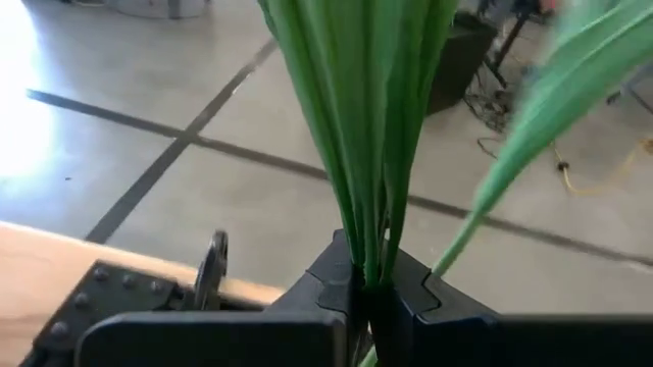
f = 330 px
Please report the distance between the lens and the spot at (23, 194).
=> 3.9 feet
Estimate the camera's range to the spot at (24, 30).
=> 6.3 feet
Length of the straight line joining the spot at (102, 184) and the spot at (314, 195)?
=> 2.8 feet
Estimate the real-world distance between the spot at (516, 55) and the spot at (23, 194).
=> 11.8 feet
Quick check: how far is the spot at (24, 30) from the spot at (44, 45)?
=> 0.7 feet
